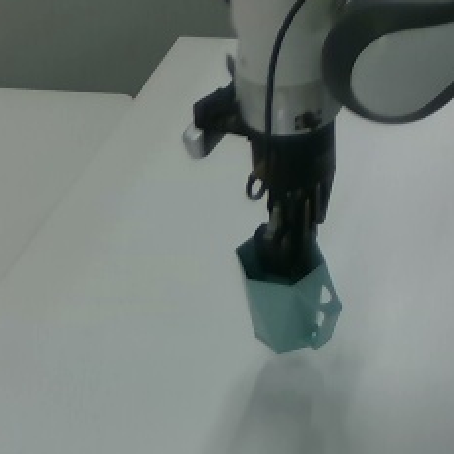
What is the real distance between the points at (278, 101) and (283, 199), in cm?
10.3
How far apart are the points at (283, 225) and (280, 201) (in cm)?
4.7
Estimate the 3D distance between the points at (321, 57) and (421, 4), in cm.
13.5
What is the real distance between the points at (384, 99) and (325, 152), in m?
0.167
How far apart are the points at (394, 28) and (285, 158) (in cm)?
20.2
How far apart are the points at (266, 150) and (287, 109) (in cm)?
5.4
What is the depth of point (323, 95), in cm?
97.8
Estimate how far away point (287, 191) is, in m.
1.048
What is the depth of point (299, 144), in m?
1.011
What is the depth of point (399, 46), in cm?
83.6
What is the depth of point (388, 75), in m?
0.846
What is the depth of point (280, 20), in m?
0.926
